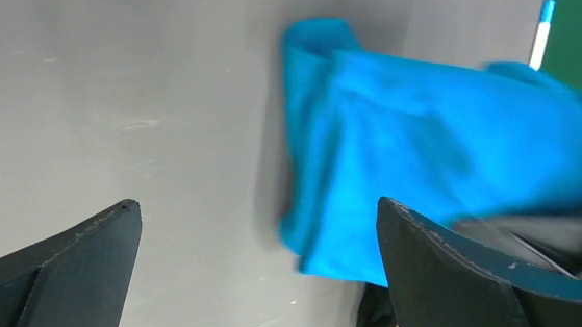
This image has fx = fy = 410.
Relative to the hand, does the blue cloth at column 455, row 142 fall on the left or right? Right, no doubt.
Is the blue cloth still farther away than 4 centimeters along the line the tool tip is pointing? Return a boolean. True
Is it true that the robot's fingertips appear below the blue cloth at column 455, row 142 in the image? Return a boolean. True.
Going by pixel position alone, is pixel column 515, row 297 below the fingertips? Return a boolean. True.
